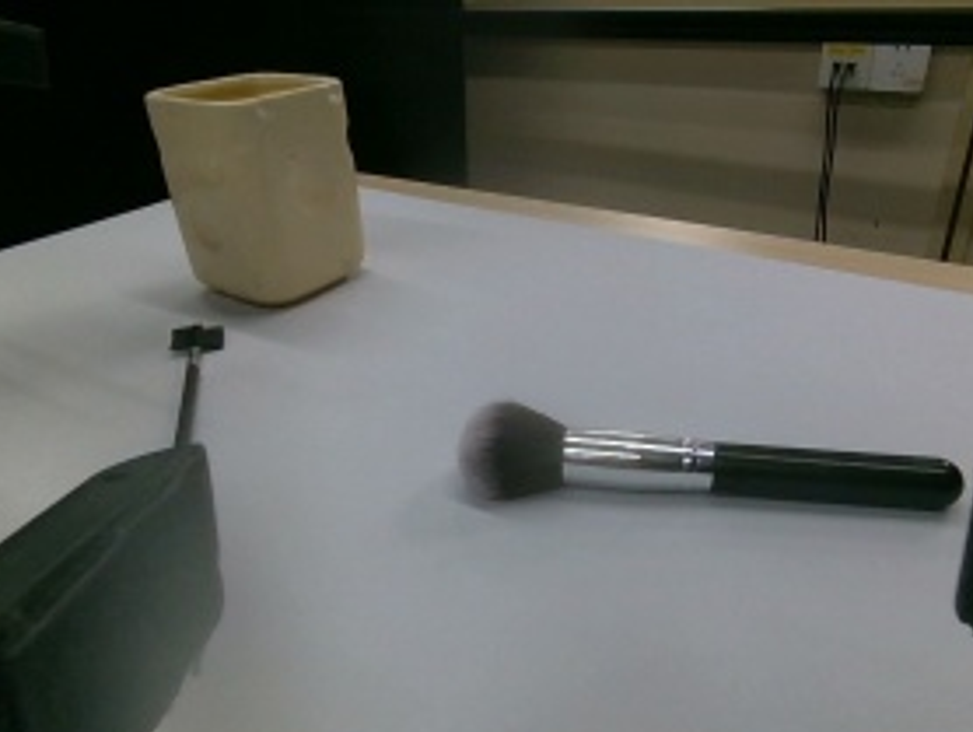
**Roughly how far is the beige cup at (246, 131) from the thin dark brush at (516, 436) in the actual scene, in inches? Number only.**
8.8

